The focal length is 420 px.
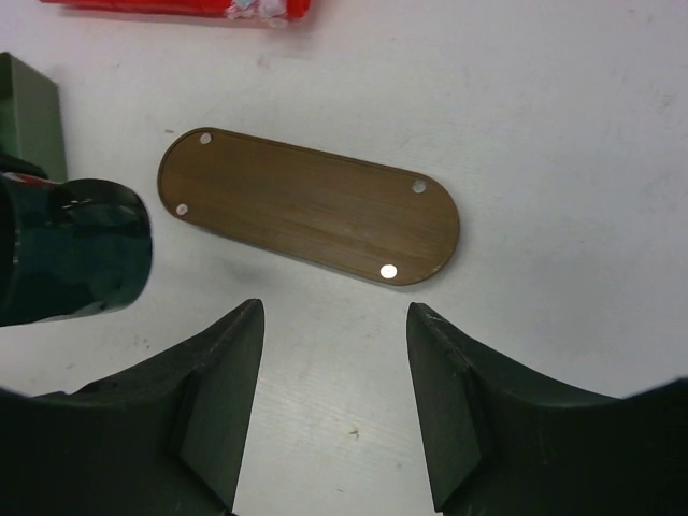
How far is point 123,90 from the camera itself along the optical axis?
1.641ft

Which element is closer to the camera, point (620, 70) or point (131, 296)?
point (131, 296)

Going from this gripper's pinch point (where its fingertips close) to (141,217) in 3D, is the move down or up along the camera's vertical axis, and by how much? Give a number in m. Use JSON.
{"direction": "up", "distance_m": 0.042}

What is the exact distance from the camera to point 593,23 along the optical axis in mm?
375

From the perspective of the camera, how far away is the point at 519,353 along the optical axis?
1.141ft

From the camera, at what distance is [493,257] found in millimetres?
365

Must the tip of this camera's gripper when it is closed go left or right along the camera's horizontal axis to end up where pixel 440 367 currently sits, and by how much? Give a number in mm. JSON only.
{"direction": "right", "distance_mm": 26}

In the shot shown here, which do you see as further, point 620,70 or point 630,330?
point 620,70

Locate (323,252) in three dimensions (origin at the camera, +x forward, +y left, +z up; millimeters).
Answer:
(378, 17, 4)

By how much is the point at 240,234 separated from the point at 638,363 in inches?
13.83

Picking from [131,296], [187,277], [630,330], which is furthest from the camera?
[187,277]

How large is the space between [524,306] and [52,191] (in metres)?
0.343

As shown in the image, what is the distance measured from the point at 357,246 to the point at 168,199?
0.670 feet

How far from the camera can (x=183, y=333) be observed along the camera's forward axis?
1.408 feet

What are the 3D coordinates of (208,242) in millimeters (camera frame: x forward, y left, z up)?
(438, 139, 15)

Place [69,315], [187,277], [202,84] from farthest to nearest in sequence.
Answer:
[202,84] → [187,277] → [69,315]

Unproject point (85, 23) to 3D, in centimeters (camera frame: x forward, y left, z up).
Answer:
(53.4, 32.7, 29.8)

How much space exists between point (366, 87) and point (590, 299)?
0.925ft

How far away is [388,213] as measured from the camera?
0.367m

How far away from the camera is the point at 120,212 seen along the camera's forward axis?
23.8 centimetres

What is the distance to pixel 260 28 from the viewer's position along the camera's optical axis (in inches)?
18.29

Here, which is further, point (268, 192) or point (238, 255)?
point (238, 255)

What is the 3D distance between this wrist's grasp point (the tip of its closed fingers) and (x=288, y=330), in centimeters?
26.1

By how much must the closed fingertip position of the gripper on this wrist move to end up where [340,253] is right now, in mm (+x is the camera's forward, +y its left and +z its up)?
(224, -2, 22)

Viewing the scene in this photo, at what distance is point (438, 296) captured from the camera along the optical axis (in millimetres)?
372

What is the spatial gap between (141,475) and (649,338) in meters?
0.379

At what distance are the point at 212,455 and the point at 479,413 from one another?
0.187 feet
